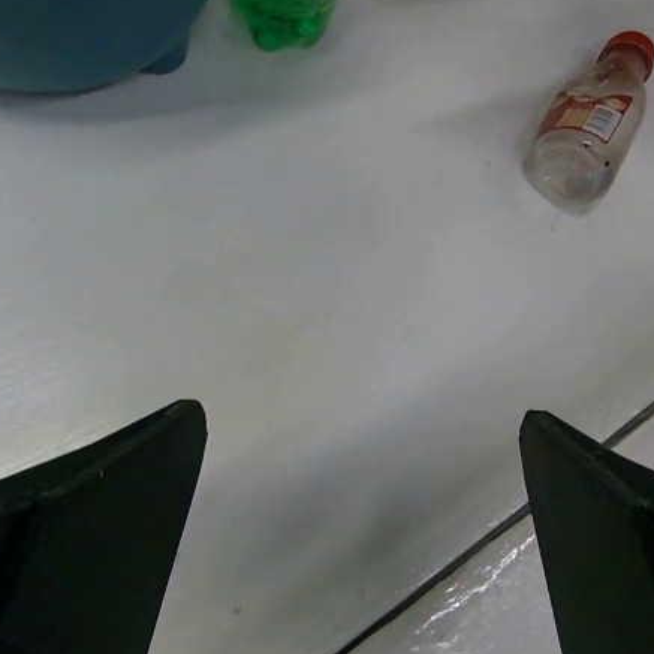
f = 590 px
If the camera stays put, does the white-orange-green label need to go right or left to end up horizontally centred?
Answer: left
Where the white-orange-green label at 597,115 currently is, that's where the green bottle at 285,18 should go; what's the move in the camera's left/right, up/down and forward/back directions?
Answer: 19.2 centimetres to the right, 3.8 centimetres down, 4.3 centimetres forward
